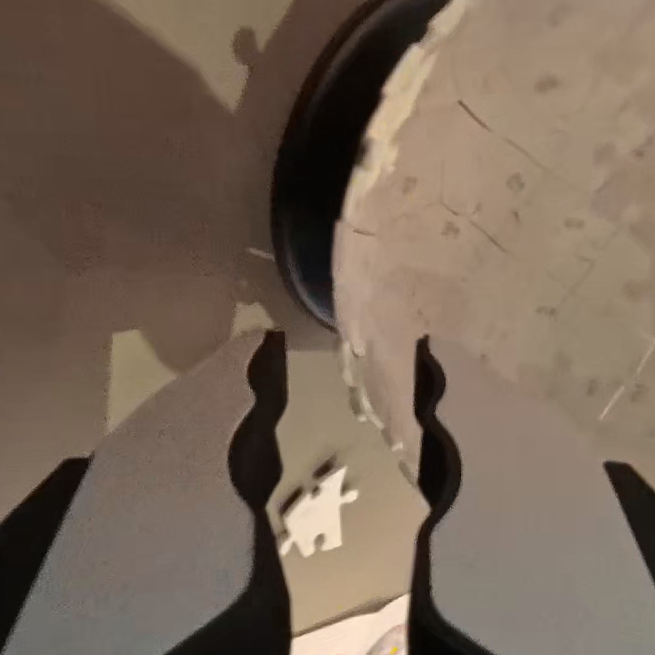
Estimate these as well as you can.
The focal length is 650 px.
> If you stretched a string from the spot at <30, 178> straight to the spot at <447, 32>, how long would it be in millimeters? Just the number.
76
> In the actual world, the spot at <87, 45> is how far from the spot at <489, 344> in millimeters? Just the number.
103
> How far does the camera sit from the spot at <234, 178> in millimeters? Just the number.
138
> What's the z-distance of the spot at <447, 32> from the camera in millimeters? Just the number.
121
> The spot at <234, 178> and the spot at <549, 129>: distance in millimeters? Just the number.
62
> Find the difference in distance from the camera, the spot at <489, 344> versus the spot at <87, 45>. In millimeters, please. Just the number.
48
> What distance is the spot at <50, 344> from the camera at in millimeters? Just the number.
128
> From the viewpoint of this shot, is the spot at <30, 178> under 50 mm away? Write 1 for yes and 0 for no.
0
